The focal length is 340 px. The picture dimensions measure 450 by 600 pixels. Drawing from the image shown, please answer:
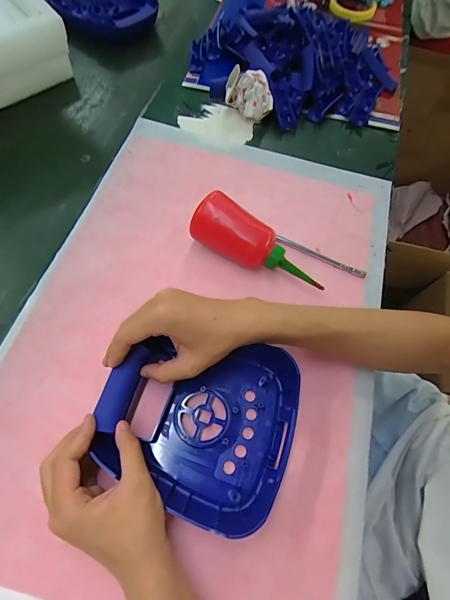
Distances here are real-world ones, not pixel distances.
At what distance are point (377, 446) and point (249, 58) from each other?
65.7 centimetres

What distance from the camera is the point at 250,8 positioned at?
0.65m

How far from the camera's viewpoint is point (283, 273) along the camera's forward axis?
422mm

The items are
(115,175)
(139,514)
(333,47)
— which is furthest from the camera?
(333,47)

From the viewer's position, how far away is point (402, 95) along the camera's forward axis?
601 millimetres

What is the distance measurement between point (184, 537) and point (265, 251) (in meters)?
0.30

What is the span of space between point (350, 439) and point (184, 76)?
0.61 meters

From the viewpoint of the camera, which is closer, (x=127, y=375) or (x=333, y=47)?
(x=127, y=375)

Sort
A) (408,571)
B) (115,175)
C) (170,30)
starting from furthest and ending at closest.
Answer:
1. (170,30)
2. (115,175)
3. (408,571)

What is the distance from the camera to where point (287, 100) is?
536 millimetres

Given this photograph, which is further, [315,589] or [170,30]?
[170,30]

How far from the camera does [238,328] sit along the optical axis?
1.032ft

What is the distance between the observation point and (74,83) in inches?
23.00

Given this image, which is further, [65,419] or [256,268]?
[256,268]

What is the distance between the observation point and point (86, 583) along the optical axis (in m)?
0.28

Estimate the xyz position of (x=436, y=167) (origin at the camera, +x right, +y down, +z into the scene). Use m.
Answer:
(0.763, -0.478, 1.215)

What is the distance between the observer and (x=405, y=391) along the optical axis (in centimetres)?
50.4

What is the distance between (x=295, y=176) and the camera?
1.646 ft

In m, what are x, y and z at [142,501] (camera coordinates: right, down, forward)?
(-0.064, 0.157, 0.263)

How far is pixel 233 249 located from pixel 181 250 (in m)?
0.07

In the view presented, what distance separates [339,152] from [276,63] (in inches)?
7.56

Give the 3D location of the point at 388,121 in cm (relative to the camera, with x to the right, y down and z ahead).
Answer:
(27.6, -30.2, 56.9)

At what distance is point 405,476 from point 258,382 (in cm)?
24.5
